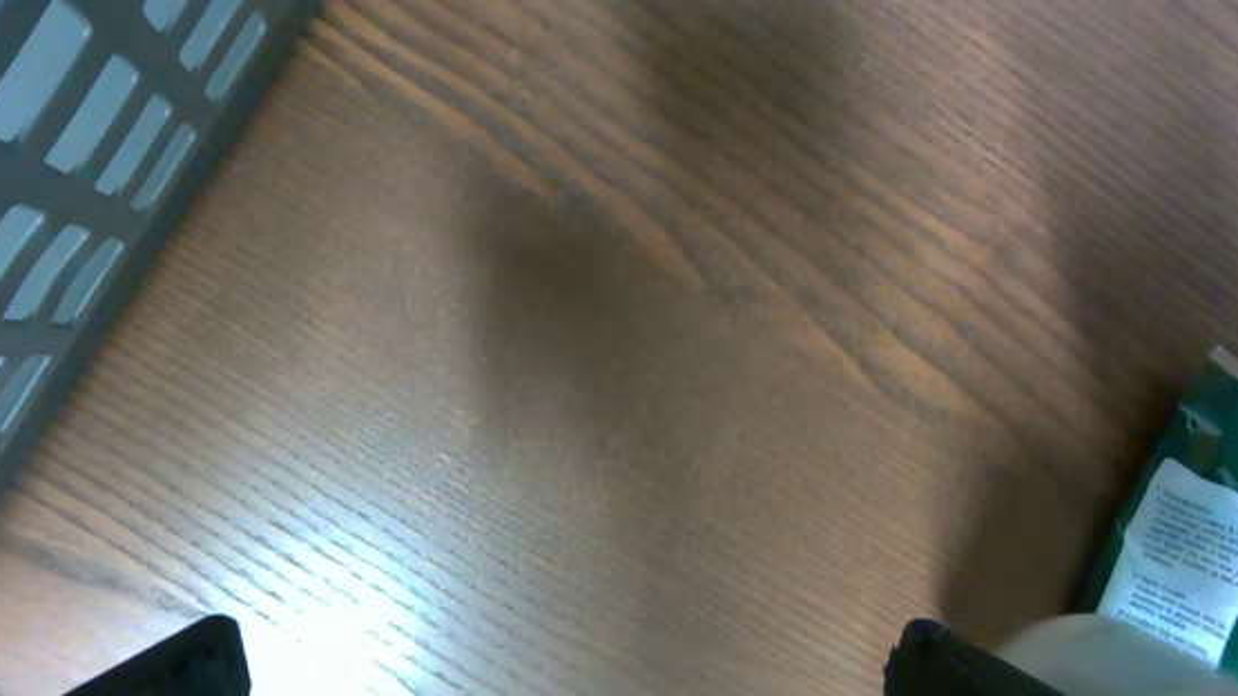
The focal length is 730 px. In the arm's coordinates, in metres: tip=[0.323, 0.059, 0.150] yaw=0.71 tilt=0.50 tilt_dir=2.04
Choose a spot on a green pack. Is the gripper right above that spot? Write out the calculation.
Green pack: at (1178, 583)
Going straight down, the gripper lands at: (501, 509)
Error right in the image ≈ 0.251 m
Error up in the image ≈ -0.027 m
Image right, in the arm's axes = (cos(yaw), sin(yaw)) = (cos(0.71), sin(0.71)) = (0.758, 0.652)
Image up, in the arm's axes = (-sin(yaw), cos(yaw)) = (-0.652, 0.758)
Move = error right * image right + error up * image up = 0.251 * (0.758, 0.652) + (-0.027) * (-0.652, 0.758) = (0.208, 0.143) m
Target = tip + move = (0.323, 0.059) + (0.208, 0.143) = (0.531, 0.202) m
Distance to move = sqrt(0.208^2 + 0.143^2) = 0.252 m
Lined up (within 0.02 m)? 0.252 >= 0.02, so no
